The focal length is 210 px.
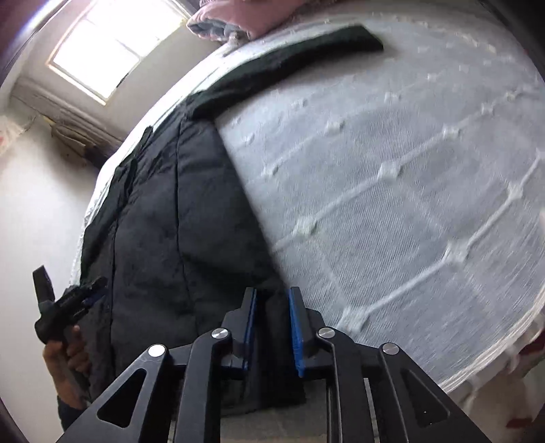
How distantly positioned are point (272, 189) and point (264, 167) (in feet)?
0.108

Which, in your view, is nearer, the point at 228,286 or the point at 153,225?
the point at 228,286

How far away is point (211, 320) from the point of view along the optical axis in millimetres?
138

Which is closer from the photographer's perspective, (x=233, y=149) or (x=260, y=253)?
(x=260, y=253)

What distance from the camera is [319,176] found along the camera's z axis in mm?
162

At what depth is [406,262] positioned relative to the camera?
107 millimetres

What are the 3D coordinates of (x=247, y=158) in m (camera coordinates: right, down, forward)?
(-0.029, -0.088, 0.218)

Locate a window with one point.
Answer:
(109, 51)

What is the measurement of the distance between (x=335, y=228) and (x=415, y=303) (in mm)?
72

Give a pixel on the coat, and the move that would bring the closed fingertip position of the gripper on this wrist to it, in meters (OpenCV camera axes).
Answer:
(163, 239), offset (-0.125, -0.036, 0.085)

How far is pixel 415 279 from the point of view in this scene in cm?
10.1

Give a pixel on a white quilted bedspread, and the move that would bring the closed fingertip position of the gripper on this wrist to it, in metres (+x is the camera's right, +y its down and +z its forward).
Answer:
(408, 187), offset (0.092, -0.072, -0.008)

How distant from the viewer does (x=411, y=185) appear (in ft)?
0.396

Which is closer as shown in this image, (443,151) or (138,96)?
(443,151)

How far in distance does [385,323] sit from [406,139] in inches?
5.59

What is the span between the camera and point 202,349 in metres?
0.067

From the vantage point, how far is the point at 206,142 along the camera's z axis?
0.818 ft

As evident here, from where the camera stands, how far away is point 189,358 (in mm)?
62

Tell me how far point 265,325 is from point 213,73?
0.801 metres

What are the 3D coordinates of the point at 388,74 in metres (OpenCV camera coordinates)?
(0.140, -0.202, 0.169)
